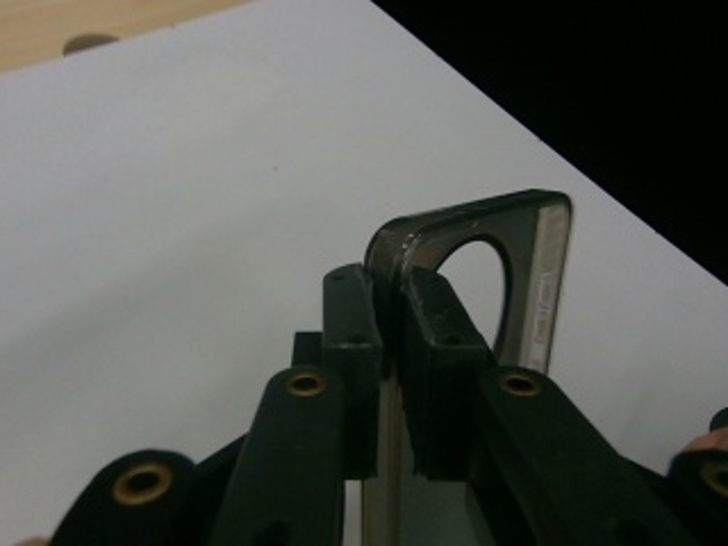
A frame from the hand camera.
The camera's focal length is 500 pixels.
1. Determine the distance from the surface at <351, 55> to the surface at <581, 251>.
0.242 m.
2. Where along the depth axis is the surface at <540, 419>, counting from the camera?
0.064 m.
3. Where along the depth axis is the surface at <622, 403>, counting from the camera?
0.332 m.
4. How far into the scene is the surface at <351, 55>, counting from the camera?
0.403 m.
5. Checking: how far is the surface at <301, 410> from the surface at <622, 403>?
0.328 m.
